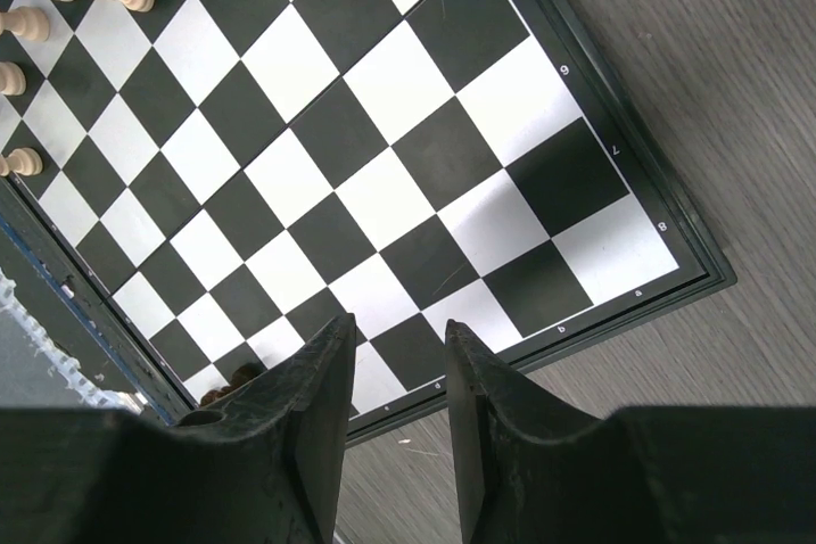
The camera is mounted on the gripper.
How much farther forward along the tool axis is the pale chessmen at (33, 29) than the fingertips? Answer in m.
0.173 m
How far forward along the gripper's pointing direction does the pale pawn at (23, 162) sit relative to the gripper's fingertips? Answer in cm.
14.6 cm
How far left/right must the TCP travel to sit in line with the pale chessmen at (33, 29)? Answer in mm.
left by 189 mm
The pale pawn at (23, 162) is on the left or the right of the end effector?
left
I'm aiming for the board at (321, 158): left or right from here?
left
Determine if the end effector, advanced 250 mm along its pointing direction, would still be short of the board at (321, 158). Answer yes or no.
no
